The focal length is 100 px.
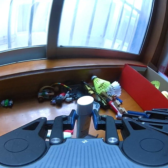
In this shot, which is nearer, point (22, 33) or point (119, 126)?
point (119, 126)

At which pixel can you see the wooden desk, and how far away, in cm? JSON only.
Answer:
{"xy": [24, 116], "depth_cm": 24.3}

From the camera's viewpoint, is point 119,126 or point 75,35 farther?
point 75,35

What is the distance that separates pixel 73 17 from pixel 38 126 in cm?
54.9

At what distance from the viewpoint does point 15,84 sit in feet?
0.857

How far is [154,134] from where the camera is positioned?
2.10 inches

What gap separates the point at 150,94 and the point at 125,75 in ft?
0.528

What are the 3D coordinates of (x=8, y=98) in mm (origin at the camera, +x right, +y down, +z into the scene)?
(-273, 49, 270)

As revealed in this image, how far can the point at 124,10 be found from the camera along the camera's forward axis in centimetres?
52.4

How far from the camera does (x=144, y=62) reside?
689 millimetres

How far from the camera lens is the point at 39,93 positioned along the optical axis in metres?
0.304

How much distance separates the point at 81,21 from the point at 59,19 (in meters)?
0.225

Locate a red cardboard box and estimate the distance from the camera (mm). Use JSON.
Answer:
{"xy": [141, 87], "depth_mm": 369}

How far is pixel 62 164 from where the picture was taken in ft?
0.125

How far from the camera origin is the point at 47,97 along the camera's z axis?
0.314 metres

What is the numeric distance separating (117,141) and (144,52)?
0.841 m

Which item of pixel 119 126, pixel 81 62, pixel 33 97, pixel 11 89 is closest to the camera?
pixel 119 126

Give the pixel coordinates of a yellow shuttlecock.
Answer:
[155,84]

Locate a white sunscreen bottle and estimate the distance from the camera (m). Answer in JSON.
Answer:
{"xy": [84, 113], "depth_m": 0.123}

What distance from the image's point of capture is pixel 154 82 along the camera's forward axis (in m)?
0.420

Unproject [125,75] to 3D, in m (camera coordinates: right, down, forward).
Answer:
(0.208, -0.044, 0.448)
